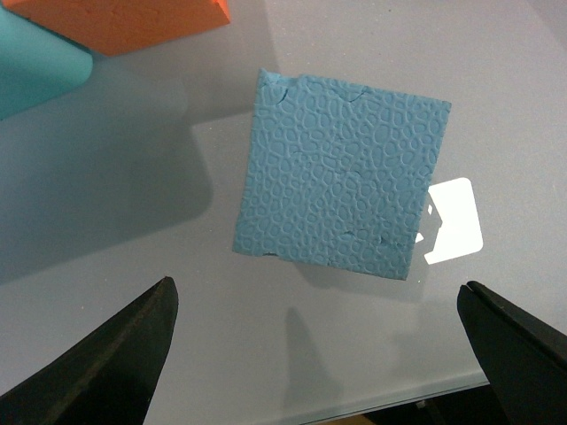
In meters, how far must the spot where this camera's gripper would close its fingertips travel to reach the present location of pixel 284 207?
0.03

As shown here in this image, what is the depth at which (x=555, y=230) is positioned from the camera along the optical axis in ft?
0.58

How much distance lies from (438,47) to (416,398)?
0.599 ft

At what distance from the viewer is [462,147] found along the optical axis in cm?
17.2

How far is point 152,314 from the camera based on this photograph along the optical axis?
84mm

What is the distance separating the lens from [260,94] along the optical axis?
0.11 meters

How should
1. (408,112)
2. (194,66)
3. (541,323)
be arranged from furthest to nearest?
(194,66), (408,112), (541,323)

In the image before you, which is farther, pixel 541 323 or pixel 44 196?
pixel 44 196

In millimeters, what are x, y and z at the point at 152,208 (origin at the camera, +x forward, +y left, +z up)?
(184, 68, 5)

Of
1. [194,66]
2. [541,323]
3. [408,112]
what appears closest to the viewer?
[541,323]

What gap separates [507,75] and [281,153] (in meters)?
0.13

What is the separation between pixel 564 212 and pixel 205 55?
19.3cm

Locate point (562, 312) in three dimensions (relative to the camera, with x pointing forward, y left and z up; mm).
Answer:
(182, -145, -49)

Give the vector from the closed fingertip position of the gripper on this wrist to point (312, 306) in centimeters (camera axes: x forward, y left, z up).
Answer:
(8.6, -0.7, -2.6)

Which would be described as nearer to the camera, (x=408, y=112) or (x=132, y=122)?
(x=408, y=112)

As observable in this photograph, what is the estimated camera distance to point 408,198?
11.0cm

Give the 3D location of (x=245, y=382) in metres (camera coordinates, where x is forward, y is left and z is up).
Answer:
(0.196, 0.021, -0.092)

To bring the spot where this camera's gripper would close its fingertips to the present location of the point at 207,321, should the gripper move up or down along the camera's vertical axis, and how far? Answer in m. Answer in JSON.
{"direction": "down", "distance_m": 0.035}

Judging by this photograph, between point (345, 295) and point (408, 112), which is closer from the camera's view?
point (408, 112)

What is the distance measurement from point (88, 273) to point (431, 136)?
0.598ft

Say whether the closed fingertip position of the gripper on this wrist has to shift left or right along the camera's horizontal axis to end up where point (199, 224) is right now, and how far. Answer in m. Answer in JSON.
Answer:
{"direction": "left", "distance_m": 0.052}

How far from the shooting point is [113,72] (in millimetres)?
171

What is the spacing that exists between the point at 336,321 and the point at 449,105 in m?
0.12

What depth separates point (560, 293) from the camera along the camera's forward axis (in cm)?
18.1

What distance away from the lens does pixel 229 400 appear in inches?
7.79

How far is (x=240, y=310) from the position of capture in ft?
0.62

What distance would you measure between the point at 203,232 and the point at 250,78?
81mm
